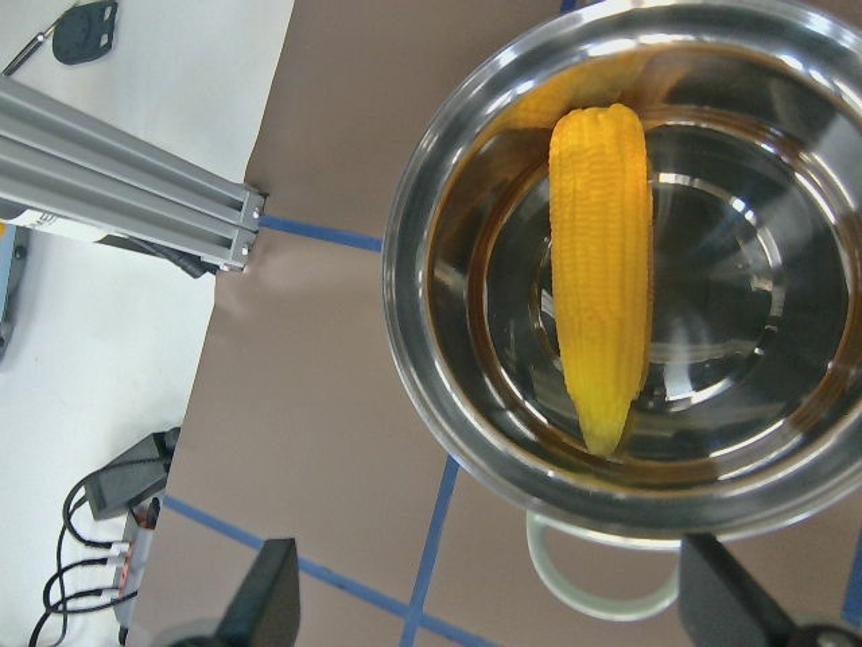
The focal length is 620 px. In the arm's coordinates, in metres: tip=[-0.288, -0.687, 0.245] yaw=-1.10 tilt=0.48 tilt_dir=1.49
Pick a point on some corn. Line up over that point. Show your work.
Corn: at (600, 189)
Spot straight below the gripper: (575, 492)
Gap right in the picture ≈ 0.013 m
Gap up in the picture ≈ 0.143 m
Picture right, in the arm's axes = (cos(yaw), sin(yaw)) = (cos(-1.10), sin(-1.10)) = (0.454, -0.891)
Picture up, in the arm's axes = (-sin(yaw), cos(yaw)) = (0.891, 0.454)
Move = gap right * picture right + gap up * picture up = 0.013 * (0.454, -0.891) + 0.143 * (0.891, 0.454) = (0.133, 0.053) m
New position = tip + move = (-0.288, -0.687) + (0.133, 0.053) = (-0.155, -0.634) m
Distance to move = sqrt(0.133^2 + 0.053^2) = 0.143 m
Lined up already (within 0.02 m)? 0.143 >= 0.02, so no
